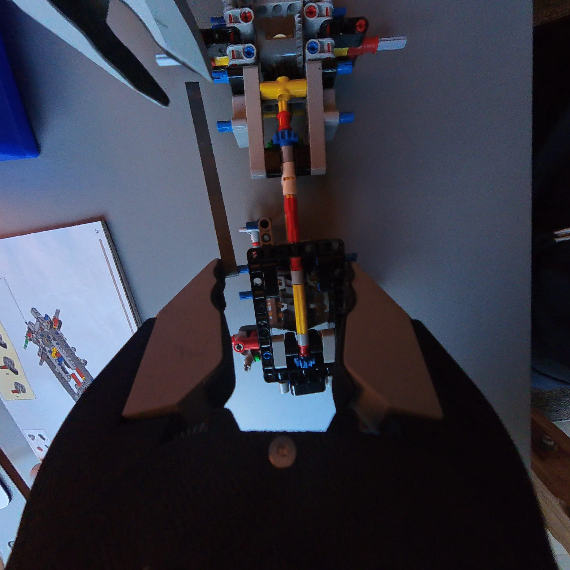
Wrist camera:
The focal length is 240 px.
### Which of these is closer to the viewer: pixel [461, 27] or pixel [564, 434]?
Between pixel [461, 27] and pixel [564, 434], the lens is nearest to pixel [461, 27].

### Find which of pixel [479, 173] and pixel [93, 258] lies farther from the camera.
Checking pixel [479, 173] against pixel [93, 258], the farther from the camera turns out to be pixel [93, 258].

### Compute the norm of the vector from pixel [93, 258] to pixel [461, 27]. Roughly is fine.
The estimated distance from pixel [461, 27] to pixel [93, 258] is 12 inches.

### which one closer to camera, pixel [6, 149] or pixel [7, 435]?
Between pixel [7, 435] and pixel [6, 149], the nearer to the camera turns out to be pixel [6, 149].

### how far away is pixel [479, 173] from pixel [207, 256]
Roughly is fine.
A straight line from pixel [207, 256] to pixel [479, 173] would be 8 inches long.

